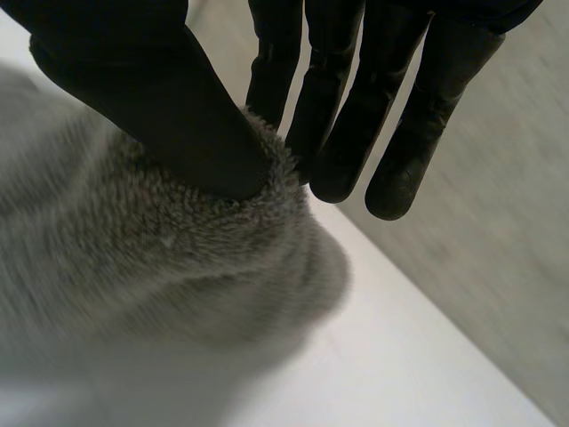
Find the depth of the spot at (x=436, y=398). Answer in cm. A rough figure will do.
Roughly 44 centimetres
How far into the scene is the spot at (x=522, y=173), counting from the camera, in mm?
Roughly 532 millimetres
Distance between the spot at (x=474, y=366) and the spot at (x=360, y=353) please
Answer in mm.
Roughly 265 millimetres
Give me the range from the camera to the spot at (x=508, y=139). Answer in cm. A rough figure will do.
Roughly 54 centimetres
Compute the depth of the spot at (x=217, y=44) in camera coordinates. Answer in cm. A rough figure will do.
Roughly 87 centimetres
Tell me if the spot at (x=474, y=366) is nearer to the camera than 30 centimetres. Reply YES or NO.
NO
